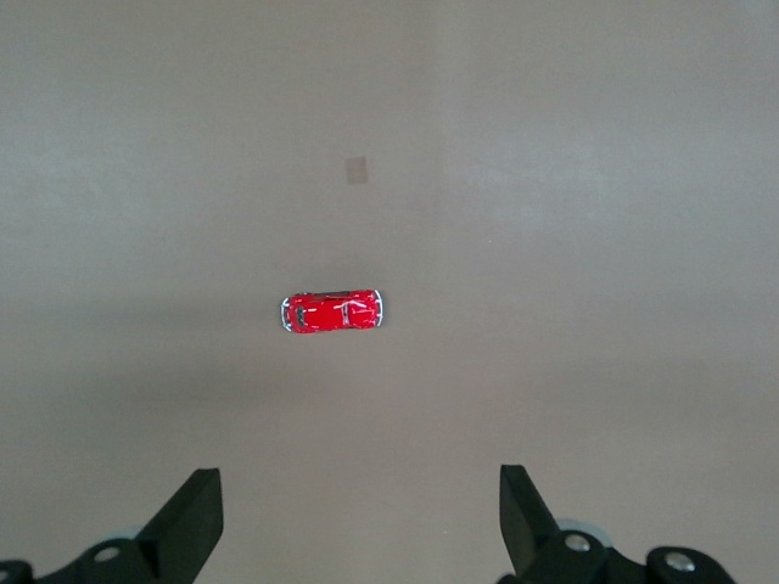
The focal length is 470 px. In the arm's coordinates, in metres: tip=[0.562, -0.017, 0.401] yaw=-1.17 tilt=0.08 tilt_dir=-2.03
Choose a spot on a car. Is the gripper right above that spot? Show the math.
Car: pixel (349, 309)
Spot straight below the gripper: (366, 301)
Error right in the image ≈ -0.019 m
Error up in the image ≈ -0.007 m
Image right, in the arm's axes = (cos(yaw), sin(yaw)) = (cos(-1.17), sin(-1.17)) = (0.390, -0.921)
Image up, in the arm's axes = (-sin(yaw), cos(yaw)) = (0.921, 0.390)
Move = error right × image right + error up × image up = -0.019 × (0.390, -0.921) + (-0.007) × (0.921, 0.390) = (-0.014, 0.015) m
Target = tip + move = (0.562, -0.017) + (-0.014, 0.015) = (0.548, -0.002) m
Distance to move = √((-0.014)² + 0.015²) = 0.021 m
Lined up (within 0.02 m)? 0.021 ≥ 0.02, so no
